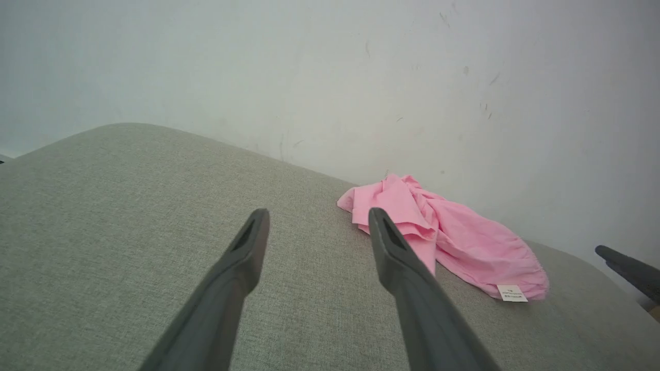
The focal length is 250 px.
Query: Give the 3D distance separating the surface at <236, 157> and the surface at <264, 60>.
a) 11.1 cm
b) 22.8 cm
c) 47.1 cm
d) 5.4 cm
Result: b
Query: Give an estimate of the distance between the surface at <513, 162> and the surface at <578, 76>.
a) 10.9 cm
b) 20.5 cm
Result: b
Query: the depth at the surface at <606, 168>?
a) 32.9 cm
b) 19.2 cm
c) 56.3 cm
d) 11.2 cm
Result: c
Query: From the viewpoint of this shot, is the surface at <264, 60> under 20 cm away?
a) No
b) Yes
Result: a
